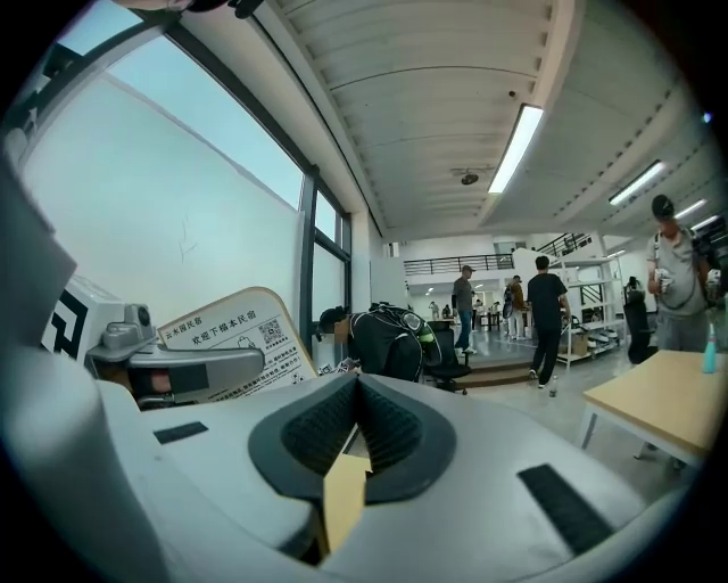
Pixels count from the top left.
Quick one: how much further out is point (511, 347) than point (344, 219)?
A. 2.4 feet B. 1.7 feet C. 1.1 feet
Answer:
B
Looking at this photo, what's the depth of point (472, 186)?
A. 3.1 feet B. 1.5 feet C. 6.4 feet D. 13.4 feet
Answer:
C
Seen from the camera, which is farther off, point (425, 181) or point (365, 162)?
A. point (365, 162) B. point (425, 181)
Answer:
B
